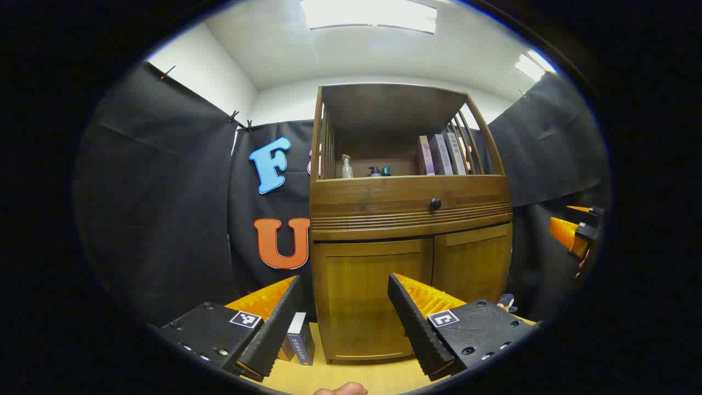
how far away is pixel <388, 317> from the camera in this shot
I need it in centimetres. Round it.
Estimated at 34 centimetres.
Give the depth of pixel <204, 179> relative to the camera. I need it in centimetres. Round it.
59 centimetres.
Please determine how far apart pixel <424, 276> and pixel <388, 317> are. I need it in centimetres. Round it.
My estimate is 16 centimetres.
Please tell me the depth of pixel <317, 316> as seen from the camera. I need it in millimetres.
The depth is 339 millimetres.
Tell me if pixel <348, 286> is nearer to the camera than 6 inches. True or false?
false
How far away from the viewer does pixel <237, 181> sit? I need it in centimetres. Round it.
Approximately 78 centimetres.
